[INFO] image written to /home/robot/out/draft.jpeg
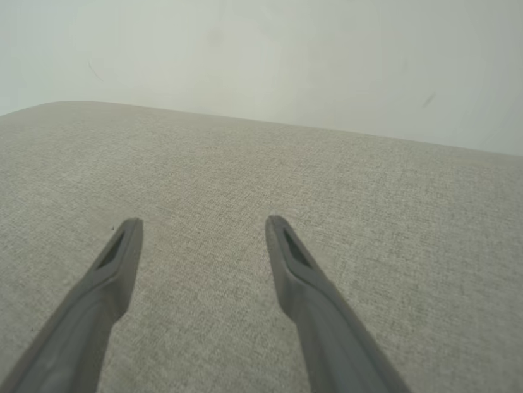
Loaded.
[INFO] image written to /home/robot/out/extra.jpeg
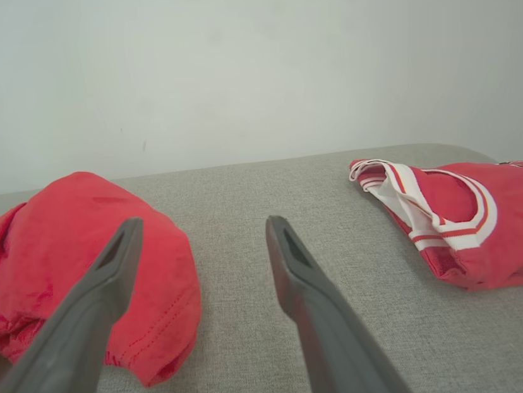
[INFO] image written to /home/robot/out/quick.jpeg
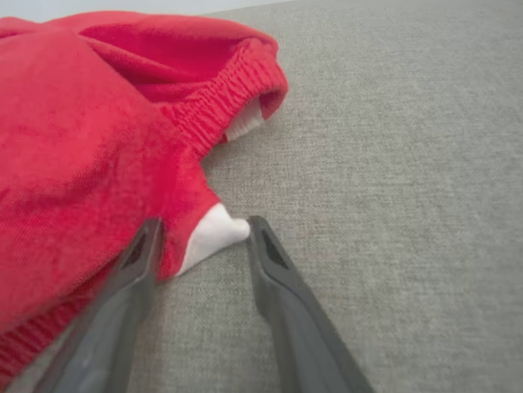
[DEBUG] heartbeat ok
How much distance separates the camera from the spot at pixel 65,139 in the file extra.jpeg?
532 millimetres

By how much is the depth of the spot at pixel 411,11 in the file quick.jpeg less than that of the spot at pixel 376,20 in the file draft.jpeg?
169 millimetres

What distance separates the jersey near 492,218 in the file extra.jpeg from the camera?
234 millimetres

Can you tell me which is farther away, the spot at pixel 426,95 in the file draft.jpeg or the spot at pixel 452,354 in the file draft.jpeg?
the spot at pixel 426,95 in the file draft.jpeg

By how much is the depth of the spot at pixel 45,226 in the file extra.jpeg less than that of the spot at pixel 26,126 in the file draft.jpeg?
129 millimetres

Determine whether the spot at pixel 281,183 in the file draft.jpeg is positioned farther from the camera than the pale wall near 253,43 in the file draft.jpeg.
no

